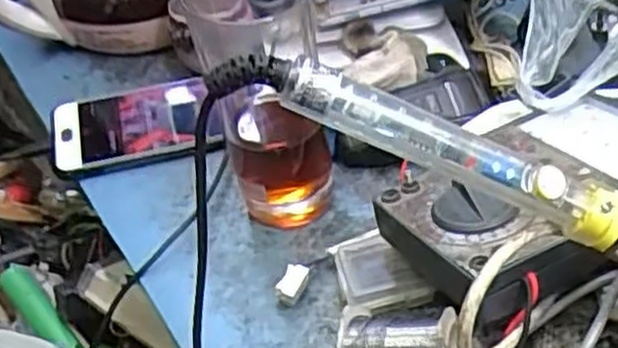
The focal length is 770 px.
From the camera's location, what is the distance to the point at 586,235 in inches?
11.81

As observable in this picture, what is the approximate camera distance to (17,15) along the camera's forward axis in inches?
24.38

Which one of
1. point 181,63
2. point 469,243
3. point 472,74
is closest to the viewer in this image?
point 469,243

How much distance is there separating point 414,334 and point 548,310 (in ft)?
0.235

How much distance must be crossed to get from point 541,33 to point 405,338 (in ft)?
0.707

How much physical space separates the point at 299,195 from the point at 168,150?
104mm

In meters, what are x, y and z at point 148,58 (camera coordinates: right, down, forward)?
(-0.121, -0.088, 0.656)

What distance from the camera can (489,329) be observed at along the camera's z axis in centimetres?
36.2

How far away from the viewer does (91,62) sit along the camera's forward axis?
66.8cm

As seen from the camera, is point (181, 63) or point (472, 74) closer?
point (472, 74)

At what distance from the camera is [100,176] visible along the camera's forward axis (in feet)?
1.820

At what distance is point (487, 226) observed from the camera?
380 millimetres

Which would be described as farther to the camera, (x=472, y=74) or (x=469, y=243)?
(x=472, y=74)

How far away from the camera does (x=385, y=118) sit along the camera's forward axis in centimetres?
28.8

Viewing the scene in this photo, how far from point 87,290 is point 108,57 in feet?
0.648

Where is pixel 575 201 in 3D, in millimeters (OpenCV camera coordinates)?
(106, 10, 293)

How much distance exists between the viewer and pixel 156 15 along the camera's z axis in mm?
618

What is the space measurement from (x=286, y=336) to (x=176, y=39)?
262 mm

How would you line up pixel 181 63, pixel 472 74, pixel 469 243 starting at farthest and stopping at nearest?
pixel 181 63
pixel 472 74
pixel 469 243

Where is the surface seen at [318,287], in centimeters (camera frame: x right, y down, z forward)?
(0.6, 6.9, 46.9)

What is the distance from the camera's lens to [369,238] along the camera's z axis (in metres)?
0.467

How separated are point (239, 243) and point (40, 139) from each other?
0.577 feet
